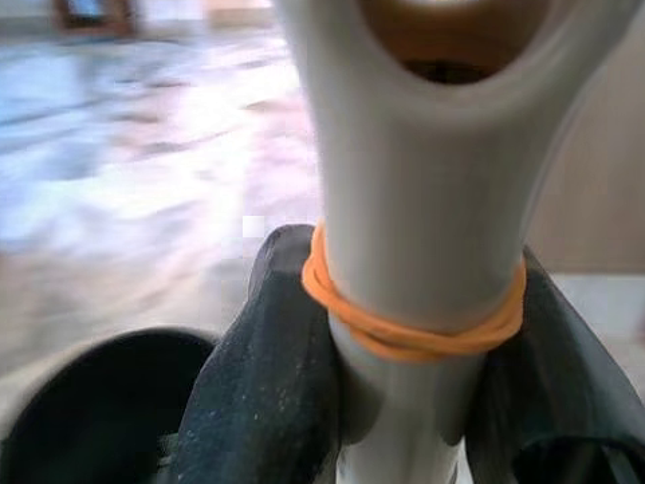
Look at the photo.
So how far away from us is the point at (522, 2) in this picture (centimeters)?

about 6.0 centimeters

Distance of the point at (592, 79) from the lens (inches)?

about 2.4 inches

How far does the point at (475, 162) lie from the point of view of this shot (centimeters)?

about 6.1 centimeters

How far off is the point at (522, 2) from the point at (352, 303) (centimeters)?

about 3.9 centimeters

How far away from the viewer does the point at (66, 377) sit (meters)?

about 0.686 meters

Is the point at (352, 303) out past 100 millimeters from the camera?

nope

